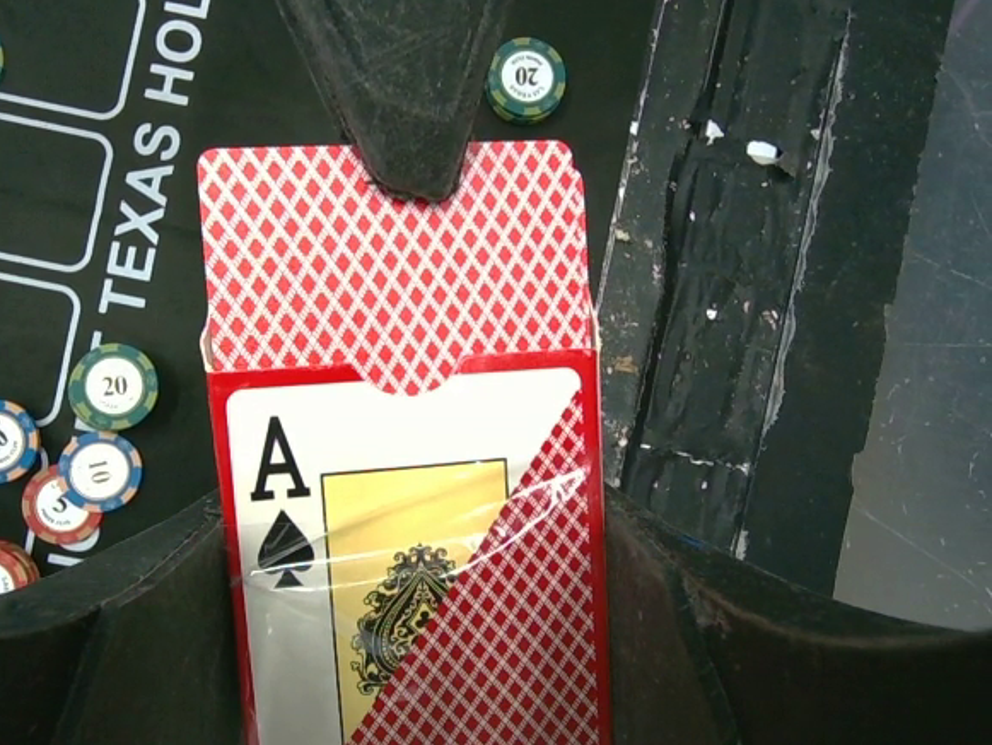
- what's the side-to-side gap from the fingers to the red chip located at 57,520
- 18.4 cm left, approximately.
- The red chip located at 57,520: still ahead of the fingertips after they advance 4 cm in the direction they face? Reply YES or NO.
- YES
